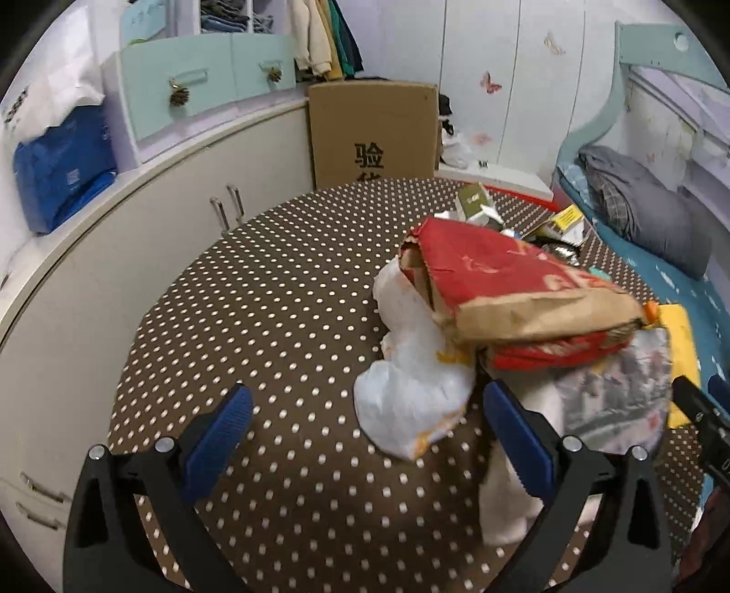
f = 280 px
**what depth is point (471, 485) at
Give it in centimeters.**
Around 11.9 cm

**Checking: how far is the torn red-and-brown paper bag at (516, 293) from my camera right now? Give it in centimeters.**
Around 9.5 cm

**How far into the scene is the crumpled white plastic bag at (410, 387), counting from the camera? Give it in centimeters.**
Around 12.3 cm

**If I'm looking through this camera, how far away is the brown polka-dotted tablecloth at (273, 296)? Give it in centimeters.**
Around 21.4 cm

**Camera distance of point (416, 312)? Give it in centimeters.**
Around 14.1 cm

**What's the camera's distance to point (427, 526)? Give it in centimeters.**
Around 10.5 cm

